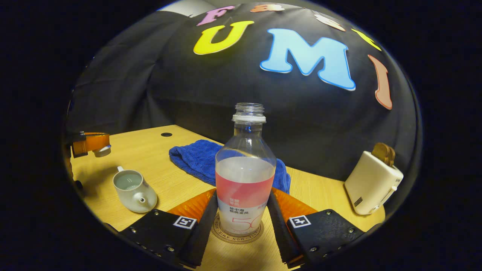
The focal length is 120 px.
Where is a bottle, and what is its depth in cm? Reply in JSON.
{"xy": [245, 157], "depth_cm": 8.7}
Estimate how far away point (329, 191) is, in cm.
25.7
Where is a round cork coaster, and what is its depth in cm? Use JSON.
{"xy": [216, 222], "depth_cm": 13.8}
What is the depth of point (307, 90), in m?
0.325
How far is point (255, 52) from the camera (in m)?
0.359
